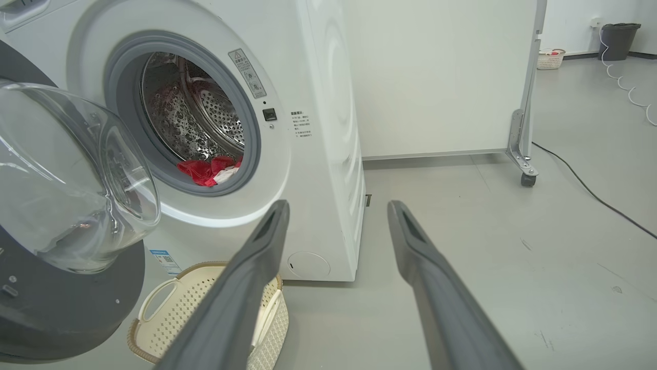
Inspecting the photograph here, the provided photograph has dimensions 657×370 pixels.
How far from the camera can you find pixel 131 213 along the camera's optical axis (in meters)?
0.33

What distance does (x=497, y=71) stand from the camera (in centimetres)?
77.8

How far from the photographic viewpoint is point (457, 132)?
93.8cm

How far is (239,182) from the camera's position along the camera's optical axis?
483 millimetres

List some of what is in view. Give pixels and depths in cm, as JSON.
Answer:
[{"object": "pale slanted warning sticker", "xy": [248, 74], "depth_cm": 38.8}]

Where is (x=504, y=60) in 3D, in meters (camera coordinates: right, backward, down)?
(0.538, -0.751, -0.442)

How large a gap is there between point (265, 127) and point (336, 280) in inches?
15.30

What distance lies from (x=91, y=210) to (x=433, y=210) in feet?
2.54

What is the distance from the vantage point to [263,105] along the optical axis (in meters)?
0.41

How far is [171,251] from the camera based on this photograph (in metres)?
0.69

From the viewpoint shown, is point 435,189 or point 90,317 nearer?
point 90,317

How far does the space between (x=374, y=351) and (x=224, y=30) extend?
60.2 centimetres

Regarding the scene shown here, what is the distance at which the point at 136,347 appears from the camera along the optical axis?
1.320 ft

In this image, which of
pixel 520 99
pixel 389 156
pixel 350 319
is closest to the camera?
pixel 350 319

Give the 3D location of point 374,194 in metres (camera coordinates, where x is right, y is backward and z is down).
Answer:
(0.179, -0.966, -0.042)

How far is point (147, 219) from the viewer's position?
351 millimetres

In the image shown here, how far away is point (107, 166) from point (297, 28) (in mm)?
312

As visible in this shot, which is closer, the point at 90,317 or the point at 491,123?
the point at 90,317
